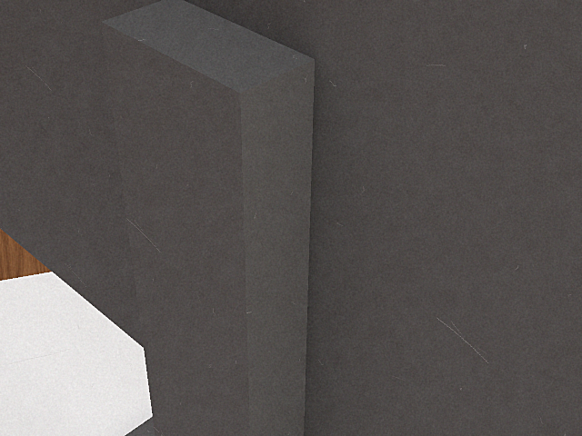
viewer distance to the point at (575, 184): 7 inches
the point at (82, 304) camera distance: 22 inches
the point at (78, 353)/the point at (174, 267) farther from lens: the point at (78, 353)
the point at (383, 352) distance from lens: 10 inches
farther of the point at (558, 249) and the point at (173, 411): the point at (173, 411)
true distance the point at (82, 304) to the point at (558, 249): 16 inches
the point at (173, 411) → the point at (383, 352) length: 4 inches
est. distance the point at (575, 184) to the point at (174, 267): 5 inches
